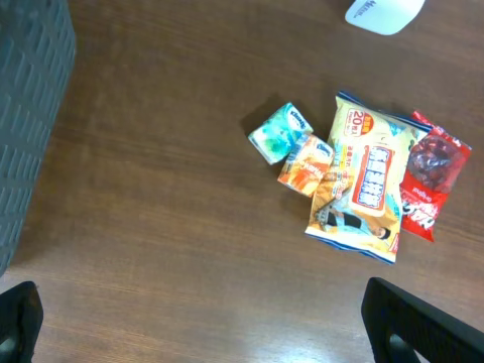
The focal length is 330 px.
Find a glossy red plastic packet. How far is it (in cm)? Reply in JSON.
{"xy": [440, 154], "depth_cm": 47.6}
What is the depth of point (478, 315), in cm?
50.2
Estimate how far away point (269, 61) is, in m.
0.483
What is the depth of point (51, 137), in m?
0.433
